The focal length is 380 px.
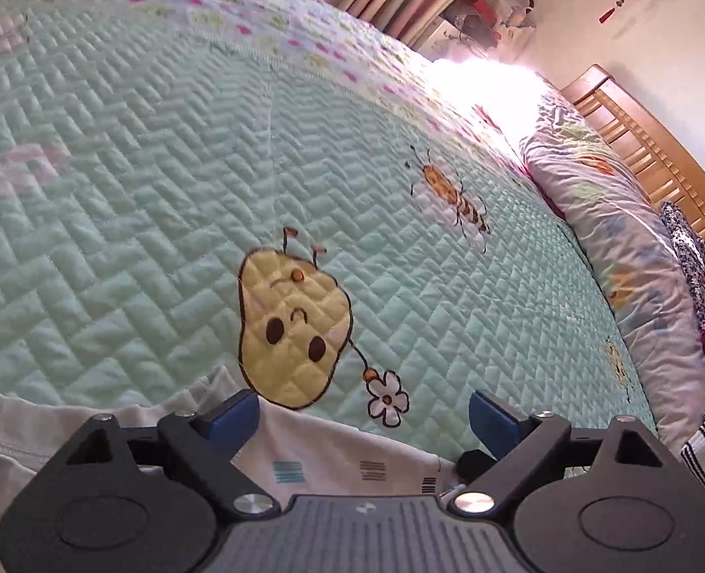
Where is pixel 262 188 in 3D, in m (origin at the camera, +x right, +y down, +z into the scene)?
(-0.060, -0.066, 0.242)

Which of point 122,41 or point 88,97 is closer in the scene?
point 88,97

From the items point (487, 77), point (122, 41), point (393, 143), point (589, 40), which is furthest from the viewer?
point (589, 40)

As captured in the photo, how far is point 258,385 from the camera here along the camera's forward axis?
16.1 centimetres

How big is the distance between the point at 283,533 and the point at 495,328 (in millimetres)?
297

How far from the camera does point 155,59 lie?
264 mm

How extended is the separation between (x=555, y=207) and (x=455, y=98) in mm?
410

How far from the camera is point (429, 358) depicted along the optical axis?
0.778ft

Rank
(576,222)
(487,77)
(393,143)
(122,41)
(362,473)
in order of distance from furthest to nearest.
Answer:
(487,77) > (576,222) > (393,143) > (122,41) > (362,473)

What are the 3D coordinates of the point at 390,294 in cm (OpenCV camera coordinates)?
(2.5, 0.6, 25.3)

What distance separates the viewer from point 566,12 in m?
1.390

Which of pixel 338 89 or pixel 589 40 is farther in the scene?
pixel 589 40

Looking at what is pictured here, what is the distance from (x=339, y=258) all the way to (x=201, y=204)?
96mm

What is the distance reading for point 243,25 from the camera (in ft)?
1.449

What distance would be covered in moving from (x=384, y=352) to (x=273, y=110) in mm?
243

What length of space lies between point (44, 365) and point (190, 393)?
6.4 cm

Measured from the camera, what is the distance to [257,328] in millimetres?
179

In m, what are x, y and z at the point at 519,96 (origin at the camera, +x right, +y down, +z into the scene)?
(0.513, -0.600, 0.986)

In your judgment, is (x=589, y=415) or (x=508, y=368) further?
(x=589, y=415)

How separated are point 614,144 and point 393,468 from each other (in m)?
1.527

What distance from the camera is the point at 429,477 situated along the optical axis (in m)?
0.170

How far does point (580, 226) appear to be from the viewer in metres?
0.730

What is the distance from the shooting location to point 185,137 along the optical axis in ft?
0.748
